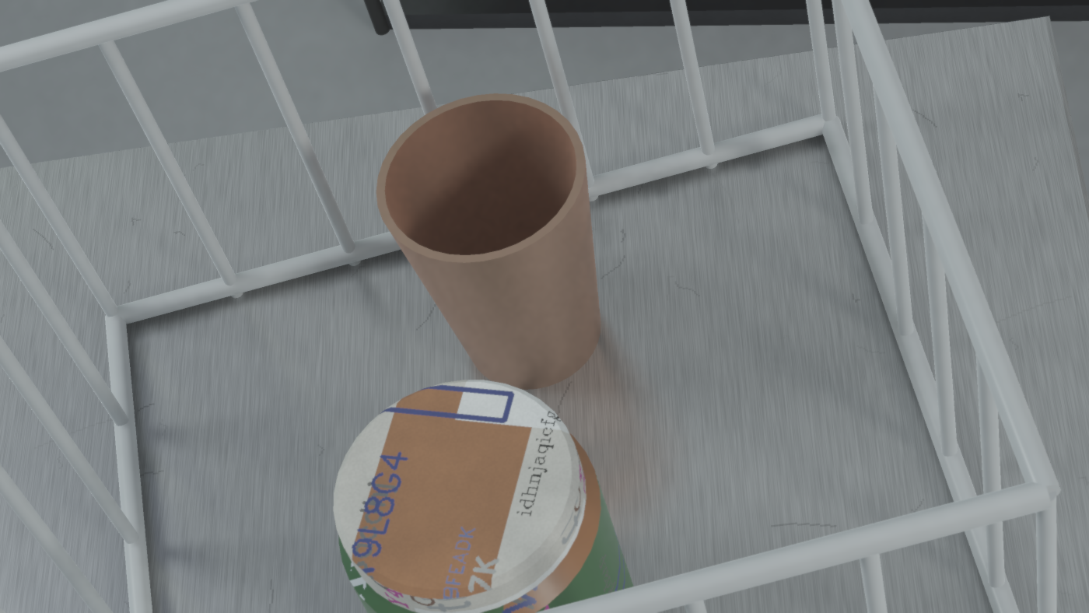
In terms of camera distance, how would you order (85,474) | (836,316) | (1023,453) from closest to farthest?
(1023,453) → (85,474) → (836,316)

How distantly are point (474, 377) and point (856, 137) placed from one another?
16.4 centimetres

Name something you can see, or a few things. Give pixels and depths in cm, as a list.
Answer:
- jar [473,507]: 64.7 cm

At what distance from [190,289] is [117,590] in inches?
4.88

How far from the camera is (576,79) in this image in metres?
1.730

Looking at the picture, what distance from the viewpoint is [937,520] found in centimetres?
55.8

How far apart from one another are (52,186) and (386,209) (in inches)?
8.70

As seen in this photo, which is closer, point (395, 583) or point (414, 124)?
point (395, 583)

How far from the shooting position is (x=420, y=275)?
0.741 metres

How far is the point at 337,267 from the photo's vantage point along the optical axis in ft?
2.759

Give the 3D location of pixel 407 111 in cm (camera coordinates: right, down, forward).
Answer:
(-5.5, -7.8, 88.0)

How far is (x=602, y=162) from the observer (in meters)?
0.846

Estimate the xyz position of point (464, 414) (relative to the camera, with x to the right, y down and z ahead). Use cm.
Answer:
(-2.4, 3.3, 66.6)

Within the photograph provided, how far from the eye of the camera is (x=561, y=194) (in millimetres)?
770

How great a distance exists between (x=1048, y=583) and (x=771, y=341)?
20.7 centimetres

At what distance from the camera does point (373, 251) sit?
834mm

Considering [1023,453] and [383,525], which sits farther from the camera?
[383,525]

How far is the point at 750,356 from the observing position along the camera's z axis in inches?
30.79
